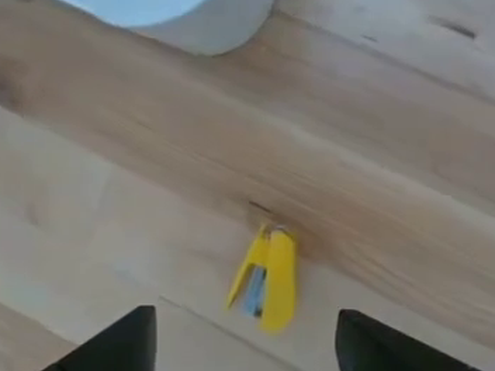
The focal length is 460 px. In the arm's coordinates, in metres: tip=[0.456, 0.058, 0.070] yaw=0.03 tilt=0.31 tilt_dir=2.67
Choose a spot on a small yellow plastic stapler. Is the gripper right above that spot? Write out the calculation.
Small yellow plastic stapler: pixel (263, 278)
Spot straight below the gripper: (282, 266)
Offset right in the picture ≈ -0.007 m
Offset up in the picture ≈ -0.006 m
Picture right, in the arm's axes = (cos(yaw), sin(yaw)) = (cos(0.03), sin(0.03)) = (1.000, 0.030)
Picture up, in the arm's axes = (-sin(yaw), cos(yaw)) = (-0.030, 1.000)
Move = offset right × picture right + offset up × picture up = -0.007 × (1.000, 0.030) + (-0.006) × (-0.030, 1.000) = (-0.007, -0.006) m
New position = tip + move = (0.456, 0.058) + (-0.007, -0.006) = (0.449, 0.052) m
Distance to move = √((-0.007)² + (-0.006)²) = 0.009 m
Lined up (within 0.02 m)? 0.009 < 0.02, so yes
